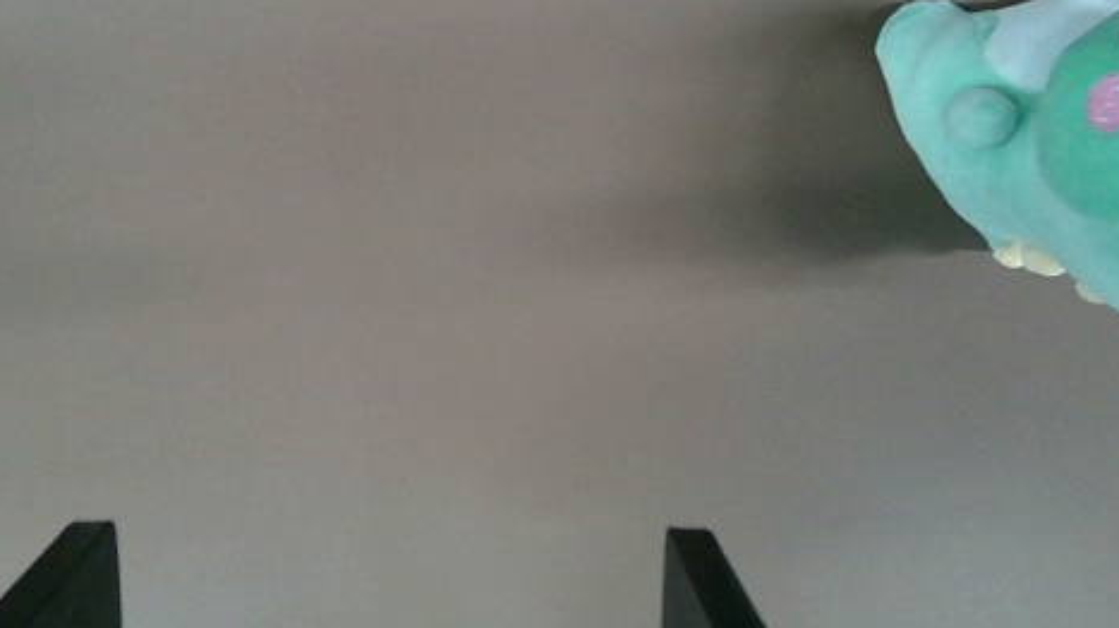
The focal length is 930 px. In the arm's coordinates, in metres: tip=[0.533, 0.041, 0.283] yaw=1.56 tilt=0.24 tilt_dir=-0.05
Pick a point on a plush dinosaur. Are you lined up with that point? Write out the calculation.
Plush dinosaur: pixel (1060, 113)
Going straight down, the gripper lands at: (436, 124)
Offset right in the image ≈ 0.207 m
Offset up in the image ≈ 0.036 m
Image right, in the arm's axes = (cos(yaw), sin(yaw)) = (cos(1.56), sin(1.56)) = (0.011, 1.000)
Image up, in the arm's axes = (-sin(yaw), cos(yaw)) = (-1.000, 0.011)
Move = offset right × image right + offset up × image up = 0.207 × (0.011, 1.000) + 0.036 × (-1.000, 0.011) = (-0.034, 0.207) m
New position = tip + move = (0.533, 0.041) + (-0.034, 0.207) = (0.499, 0.248) m
Length of the move = √((-0.034)² + 0.207²) = 0.210 m
Lined up (within 0.02 m)? 0.210 ≥ 0.02, so no
